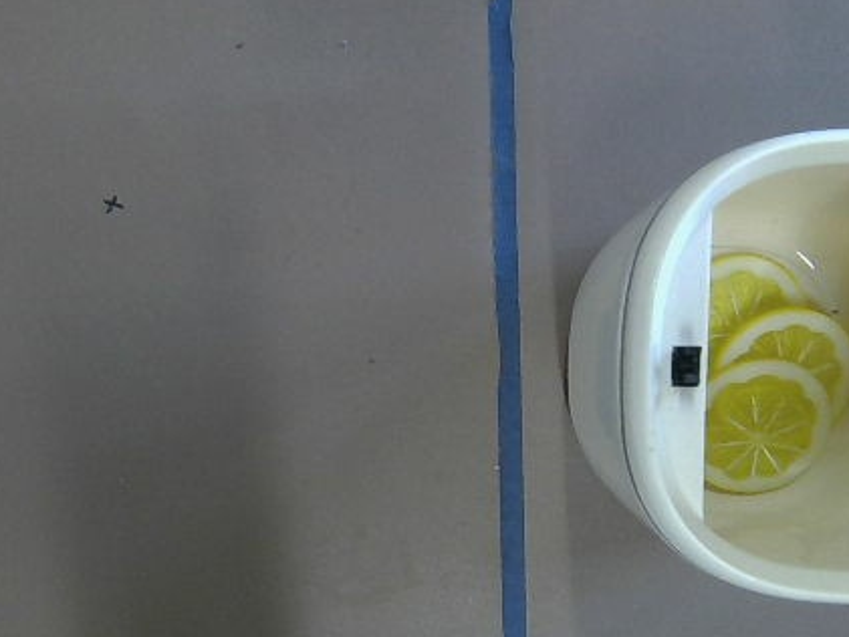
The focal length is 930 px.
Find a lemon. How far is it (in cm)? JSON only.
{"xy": [767, 406], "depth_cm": 38.3}
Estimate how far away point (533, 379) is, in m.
0.398
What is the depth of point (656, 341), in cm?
26.2
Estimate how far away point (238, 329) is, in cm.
40.0
